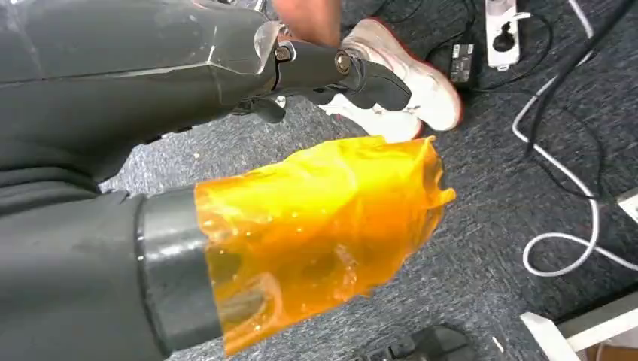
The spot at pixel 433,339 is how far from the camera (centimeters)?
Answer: 51.2
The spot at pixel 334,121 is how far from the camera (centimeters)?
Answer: 72.4
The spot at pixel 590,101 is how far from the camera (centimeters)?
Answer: 51.8
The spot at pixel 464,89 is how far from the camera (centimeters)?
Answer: 60.9
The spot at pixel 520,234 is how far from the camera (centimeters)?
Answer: 51.1
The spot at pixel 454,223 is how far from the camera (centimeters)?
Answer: 55.7
